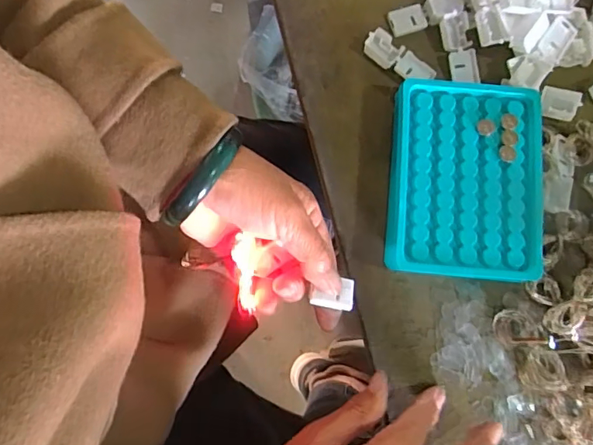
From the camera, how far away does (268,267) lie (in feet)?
1.03

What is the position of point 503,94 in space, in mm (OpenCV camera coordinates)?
(140, -86, 327)

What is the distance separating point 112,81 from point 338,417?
234 mm

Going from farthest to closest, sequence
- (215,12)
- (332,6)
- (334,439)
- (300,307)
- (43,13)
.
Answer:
(215,12), (300,307), (332,6), (334,439), (43,13)

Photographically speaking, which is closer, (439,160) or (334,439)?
(334,439)

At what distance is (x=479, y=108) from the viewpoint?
0.33 metres

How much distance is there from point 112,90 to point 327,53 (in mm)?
166

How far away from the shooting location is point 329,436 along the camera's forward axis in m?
0.29

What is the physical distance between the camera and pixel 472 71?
1.166 ft

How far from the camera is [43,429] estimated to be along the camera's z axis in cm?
16.7

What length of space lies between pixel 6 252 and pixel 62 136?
5.7 centimetres

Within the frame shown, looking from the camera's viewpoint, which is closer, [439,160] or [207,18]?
[439,160]

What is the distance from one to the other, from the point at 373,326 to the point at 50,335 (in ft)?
0.68

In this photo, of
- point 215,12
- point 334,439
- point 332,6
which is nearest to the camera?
point 334,439

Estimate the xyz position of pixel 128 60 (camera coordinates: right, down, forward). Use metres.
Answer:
(-0.091, -0.088, 0.263)

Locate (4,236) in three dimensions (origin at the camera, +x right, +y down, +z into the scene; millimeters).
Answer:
(-110, 5, 182)

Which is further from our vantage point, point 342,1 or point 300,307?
point 300,307

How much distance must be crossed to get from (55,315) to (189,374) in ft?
0.65

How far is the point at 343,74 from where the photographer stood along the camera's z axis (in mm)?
355

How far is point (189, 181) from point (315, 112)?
125 mm

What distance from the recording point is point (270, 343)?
3.317 feet

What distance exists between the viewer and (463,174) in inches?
12.58

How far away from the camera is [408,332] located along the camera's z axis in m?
0.33
